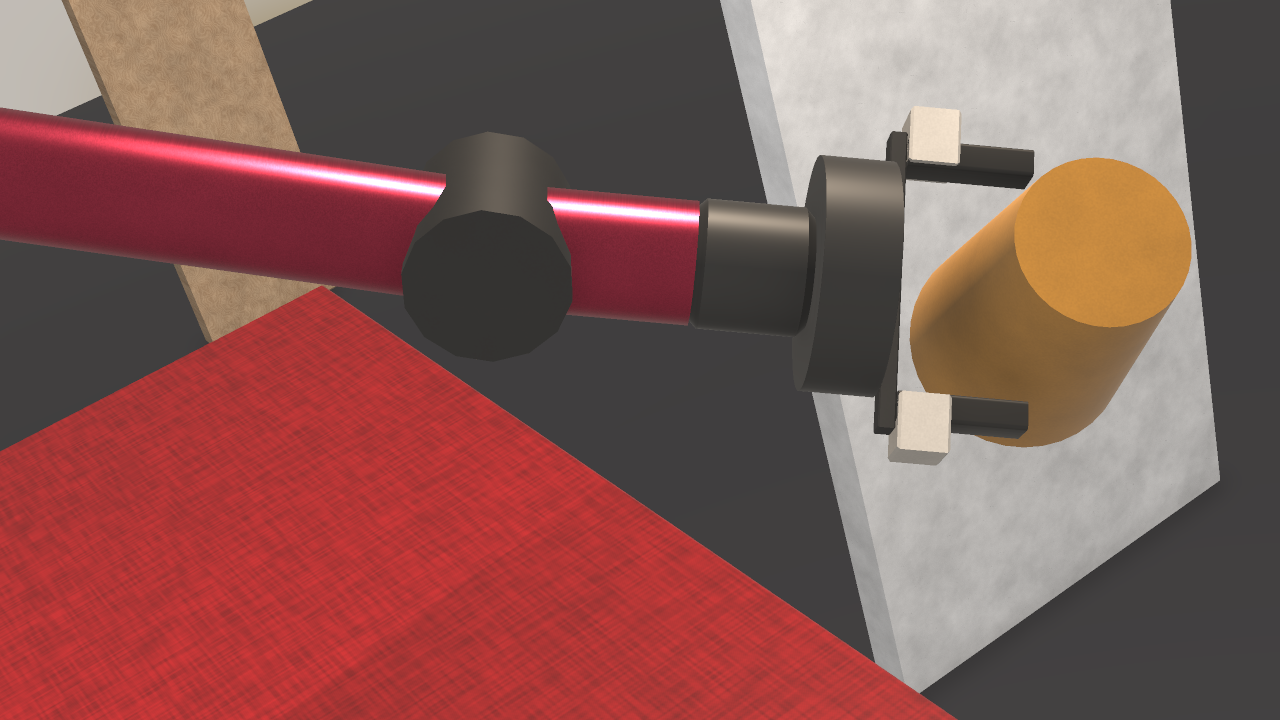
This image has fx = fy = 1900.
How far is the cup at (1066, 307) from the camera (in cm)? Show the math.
Actual span ~ 6.8 cm
Edge pixels: (979, 231), (1132, 365)
Apparent span = sqrt((1132 - 979)**2 + (365 - 231)**2) = 203 px
Depth = focal length * actual span / apparent span = 1900 * 6.8 / 203 = 63.6 cm
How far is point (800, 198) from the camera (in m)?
1.939
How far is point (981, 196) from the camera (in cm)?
208.3
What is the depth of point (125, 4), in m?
3.219
